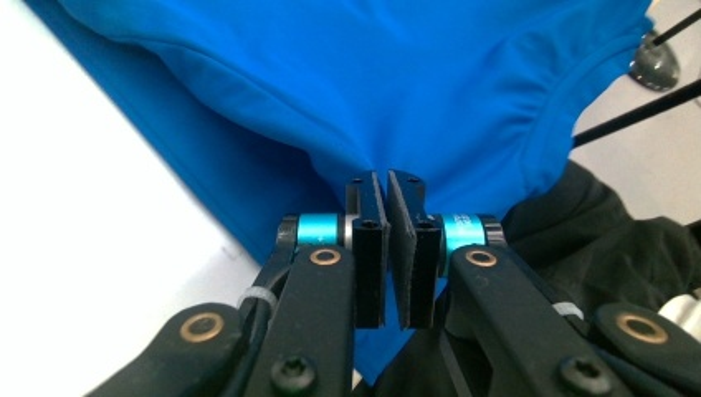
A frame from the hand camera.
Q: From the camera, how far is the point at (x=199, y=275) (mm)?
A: approx. 129 mm
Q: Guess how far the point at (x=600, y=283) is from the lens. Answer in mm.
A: approx. 297 mm
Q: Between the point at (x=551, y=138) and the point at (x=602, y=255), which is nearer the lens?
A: the point at (x=551, y=138)
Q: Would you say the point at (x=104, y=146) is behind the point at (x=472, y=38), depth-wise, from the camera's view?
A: no
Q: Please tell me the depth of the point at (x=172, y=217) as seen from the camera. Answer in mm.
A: approx. 133 mm
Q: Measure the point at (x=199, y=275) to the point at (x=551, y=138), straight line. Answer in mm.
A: approx. 165 mm
